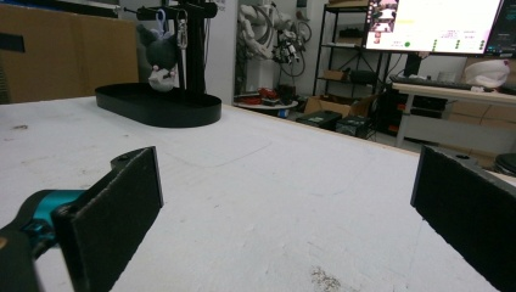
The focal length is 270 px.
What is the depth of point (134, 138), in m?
0.372
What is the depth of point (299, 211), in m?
0.231
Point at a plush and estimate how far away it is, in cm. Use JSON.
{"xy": [158, 40], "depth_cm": 52.5}
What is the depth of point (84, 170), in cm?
27.4
